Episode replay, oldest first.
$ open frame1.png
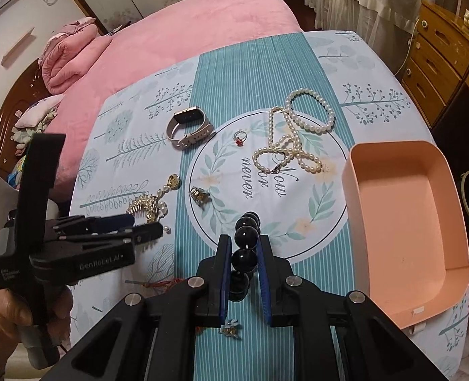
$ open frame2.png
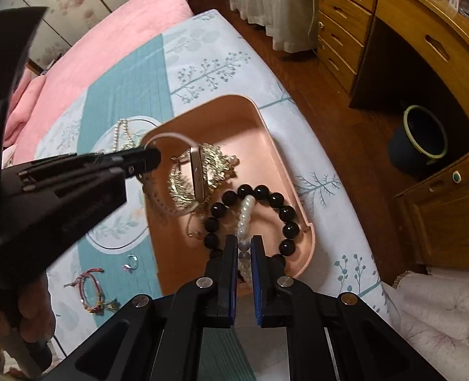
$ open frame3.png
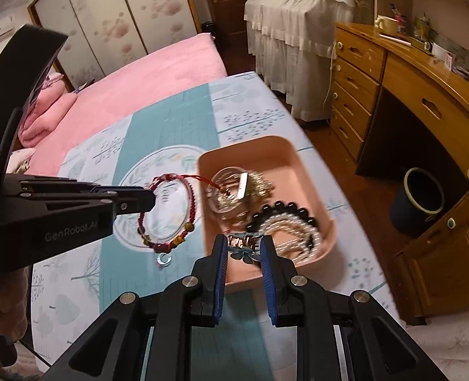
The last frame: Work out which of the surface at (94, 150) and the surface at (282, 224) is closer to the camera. The surface at (282, 224)
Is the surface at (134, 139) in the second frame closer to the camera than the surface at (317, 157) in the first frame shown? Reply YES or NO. NO
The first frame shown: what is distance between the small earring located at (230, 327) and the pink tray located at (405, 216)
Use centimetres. 22.5 centimeters
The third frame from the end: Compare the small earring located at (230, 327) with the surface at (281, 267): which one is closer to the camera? The surface at (281, 267)
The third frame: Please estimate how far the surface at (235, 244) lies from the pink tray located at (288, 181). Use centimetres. 17.6 centimeters
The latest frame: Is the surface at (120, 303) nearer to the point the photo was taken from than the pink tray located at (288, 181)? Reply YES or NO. YES
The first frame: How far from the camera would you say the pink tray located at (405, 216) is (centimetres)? 16.9 centimeters
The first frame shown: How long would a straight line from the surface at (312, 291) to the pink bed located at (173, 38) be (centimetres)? 111.2 centimeters
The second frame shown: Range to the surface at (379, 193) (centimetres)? 74.6 centimeters
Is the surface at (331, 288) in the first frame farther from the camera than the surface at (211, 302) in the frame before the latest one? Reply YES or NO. YES
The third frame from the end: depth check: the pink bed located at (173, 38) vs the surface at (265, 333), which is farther The pink bed located at (173, 38)
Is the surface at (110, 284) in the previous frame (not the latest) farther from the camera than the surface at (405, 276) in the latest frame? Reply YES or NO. NO
